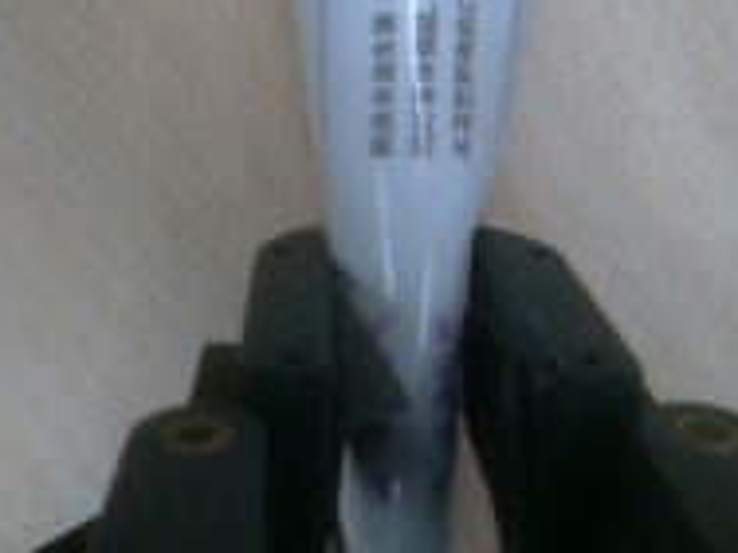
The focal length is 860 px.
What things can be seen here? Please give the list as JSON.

["white tube with printed text", "black gripper fingers", "light wood-grain surface"]

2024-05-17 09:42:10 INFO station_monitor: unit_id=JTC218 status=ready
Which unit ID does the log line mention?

The unit ID in the log line is JTC218.

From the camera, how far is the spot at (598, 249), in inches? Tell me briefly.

Somewhere near 4.9 in.

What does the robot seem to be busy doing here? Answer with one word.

Grasping

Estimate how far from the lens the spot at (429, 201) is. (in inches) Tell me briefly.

Somewhere near 3.1 in.

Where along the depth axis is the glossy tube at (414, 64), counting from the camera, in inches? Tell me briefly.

Looks like 3.0 in.

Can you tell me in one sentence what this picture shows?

A black two-fingered gripper is holding a shiny white tube with printed writing on it over a pale wood-look surface.

